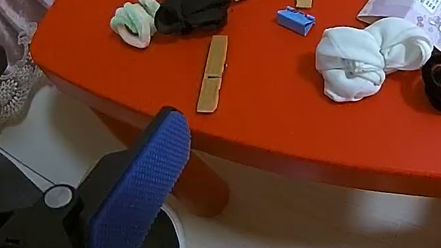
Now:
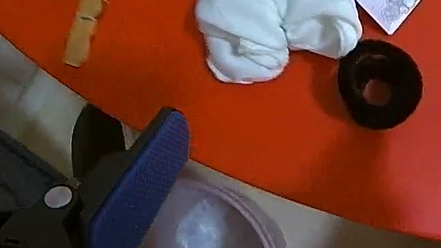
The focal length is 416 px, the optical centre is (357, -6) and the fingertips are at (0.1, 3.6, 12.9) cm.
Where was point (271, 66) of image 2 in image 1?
[376, 81]
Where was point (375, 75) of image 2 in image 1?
out of view
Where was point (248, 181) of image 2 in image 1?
[367, 169]
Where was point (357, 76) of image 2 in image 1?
[435, 77]
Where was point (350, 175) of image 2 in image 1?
[440, 147]
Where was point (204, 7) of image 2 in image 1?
[324, 46]
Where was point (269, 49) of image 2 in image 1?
[375, 67]
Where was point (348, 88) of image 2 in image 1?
[432, 84]
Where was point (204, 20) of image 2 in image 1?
[326, 55]
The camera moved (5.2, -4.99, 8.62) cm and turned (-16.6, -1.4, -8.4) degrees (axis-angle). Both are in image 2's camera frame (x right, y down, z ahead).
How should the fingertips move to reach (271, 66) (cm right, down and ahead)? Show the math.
Same point in image 1: (376, 81)
Lens distortion: small
Corrected for the turn = (376, 81) rotated by (16.6, 1.4, 8.4) degrees = (382, -38)
Disparity in x = 382 − 271 = 111 px
Pixels from centre = 382 − 357 = 25 px
Depth = (focal length × move right − pixels from centre × move ahead) / disparity = (416 × 5.2 − 25 × 8.62) / 111 = (2163.2 − 215.5) / 111 = 1947.7 / 111 = 17.5 cm
Right of the camera = (x − centre x) × depth / focal length = (271 − 357) × 17.5 / 416 = -3.6 cm
Down from the camera = (y − centre y) × depth / focal length = (66 − (-6)) × 17.5 / 416 = 3.0 cm
From the fingertips = (right, down, depth) − fingertips = (-3.6, 3.0, 17.5) − (0.1, 3.6, 12.9) = (-3.7, -0.6, 4.6) cm
Between the fingers? no
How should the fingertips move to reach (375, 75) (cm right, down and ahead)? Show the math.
Same point in image 1: out of view, so can't triangulate
Depth by eye ≈ 18.0 cm
Right of the camera = (x − centre x) × depth / focal length = (375 − 357) × 18.0 / 416 = 0.8 cm
Down from the camera = (y − centre y) × depth / focal length = (75 − (-6)) × 18.0 / 416 = 3.5 cm
From the fingertips = (right, down, depth) − fingertips = (0.8, 3.5, 18.0) − (0.1, 3.6, 12.9) = (0.7, -0.1, 5.1) cm
Between the fingers? no
